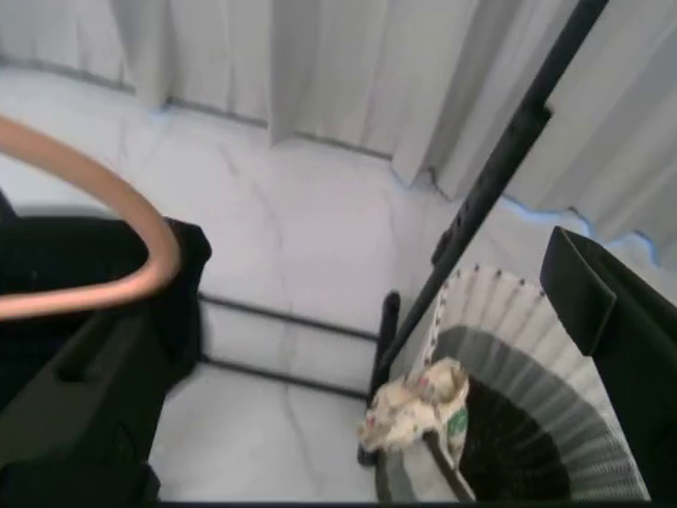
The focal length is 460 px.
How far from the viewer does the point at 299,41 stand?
1.12 m

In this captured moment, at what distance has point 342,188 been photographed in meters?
1.31

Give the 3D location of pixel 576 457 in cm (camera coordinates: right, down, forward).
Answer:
(40.7, 35.0, 77.8)

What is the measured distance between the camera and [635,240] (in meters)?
1.39

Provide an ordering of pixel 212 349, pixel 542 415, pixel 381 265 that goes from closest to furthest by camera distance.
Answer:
pixel 542 415 → pixel 212 349 → pixel 381 265

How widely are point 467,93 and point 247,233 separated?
64.3cm

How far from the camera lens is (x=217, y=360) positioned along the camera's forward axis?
990 millimetres

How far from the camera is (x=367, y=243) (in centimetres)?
122.1

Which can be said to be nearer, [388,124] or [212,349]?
[212,349]

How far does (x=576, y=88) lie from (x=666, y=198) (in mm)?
452

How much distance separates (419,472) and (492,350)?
29.7 centimetres

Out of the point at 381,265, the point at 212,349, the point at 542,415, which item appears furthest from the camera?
the point at 381,265

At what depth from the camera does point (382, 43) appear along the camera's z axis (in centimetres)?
111.3

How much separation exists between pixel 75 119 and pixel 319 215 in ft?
2.46

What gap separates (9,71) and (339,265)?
115.4cm

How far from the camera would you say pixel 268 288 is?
1.10 meters

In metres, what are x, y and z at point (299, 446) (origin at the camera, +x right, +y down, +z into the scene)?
(-0.079, 0.386, 0.919)

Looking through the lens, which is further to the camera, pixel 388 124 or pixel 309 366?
pixel 388 124

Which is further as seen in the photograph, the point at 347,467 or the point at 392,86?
the point at 392,86

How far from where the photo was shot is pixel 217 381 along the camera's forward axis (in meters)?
0.96

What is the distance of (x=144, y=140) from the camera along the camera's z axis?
1.30 metres

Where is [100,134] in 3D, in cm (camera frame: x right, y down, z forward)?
(-66.9, -33.5, 128.4)

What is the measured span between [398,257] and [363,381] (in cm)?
35.2
